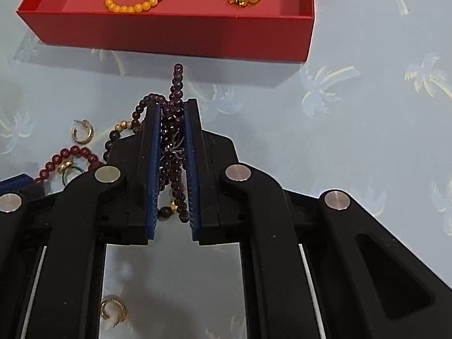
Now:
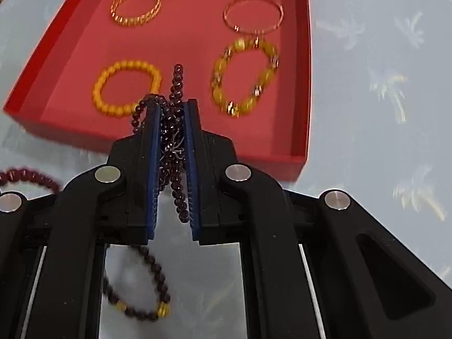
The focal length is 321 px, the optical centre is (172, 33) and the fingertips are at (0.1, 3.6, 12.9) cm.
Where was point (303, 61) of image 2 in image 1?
out of view
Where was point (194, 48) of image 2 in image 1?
out of view
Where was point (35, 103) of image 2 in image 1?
[49, 9]
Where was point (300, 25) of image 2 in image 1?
out of view
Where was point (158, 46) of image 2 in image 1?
out of view
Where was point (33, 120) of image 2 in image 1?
[48, 16]
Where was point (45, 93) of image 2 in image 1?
[59, 2]
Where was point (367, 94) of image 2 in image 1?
out of view
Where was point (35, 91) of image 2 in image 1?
out of view
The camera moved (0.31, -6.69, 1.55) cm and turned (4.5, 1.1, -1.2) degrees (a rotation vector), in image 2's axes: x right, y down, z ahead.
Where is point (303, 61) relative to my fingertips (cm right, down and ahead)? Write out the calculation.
In image 1: out of view, so can't triangulate
Estimated depth ≈ 23.7 cm
Right of the camera ≈ 10.3 cm
Down from the camera ≈ 2.2 cm
Offset = (right, down, depth) - fingertips = (10.3, 2.2, 23.7) - (0.1, 3.6, 12.9) = (10.2, -1.4, 10.8) cm
Between the fingers? no
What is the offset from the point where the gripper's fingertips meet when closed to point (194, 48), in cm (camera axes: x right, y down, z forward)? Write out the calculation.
In image 1: out of view, so can't triangulate
Estimated depth ≈ 30.6 cm
Right of the camera = (x - centre x) · depth / focal length = (194 - 172) · 30.6 / 321 = 2.1 cm
Down from the camera = (y - centre y) · depth / focal length = (48 - 33) · 30.6 / 321 = 1.4 cm
Offset = (right, down, depth) - fingertips = (2.1, 1.4, 30.6) - (0.1, 3.6, 12.9) = (2.0, -2.2, 17.7) cm
Between the fingers? no
